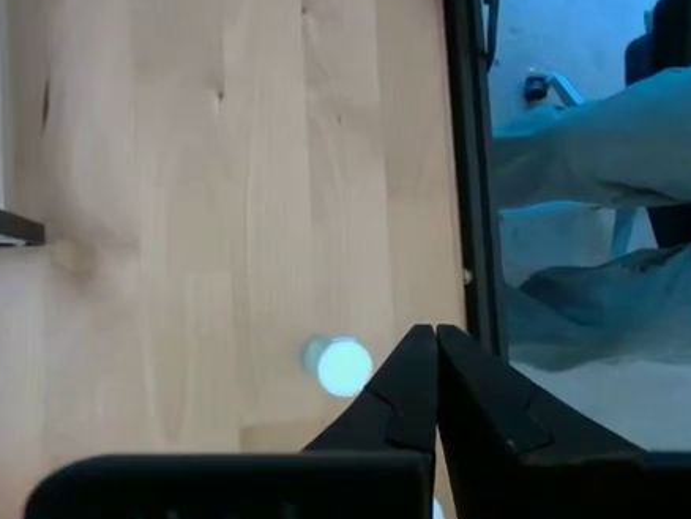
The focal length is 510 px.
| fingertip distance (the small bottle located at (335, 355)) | 0.138 meters |
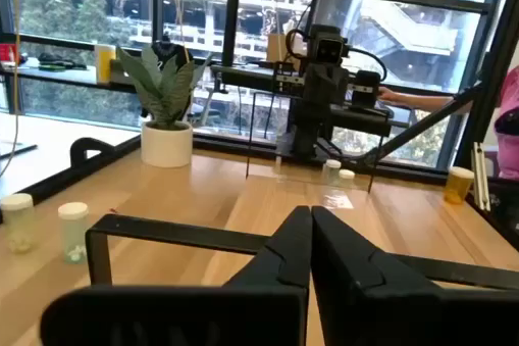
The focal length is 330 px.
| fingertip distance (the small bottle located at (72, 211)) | 0.321 meters |
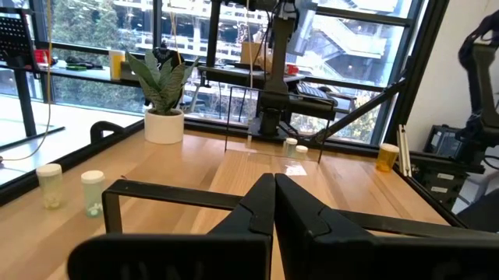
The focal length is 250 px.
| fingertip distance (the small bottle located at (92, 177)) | 0.320 meters |
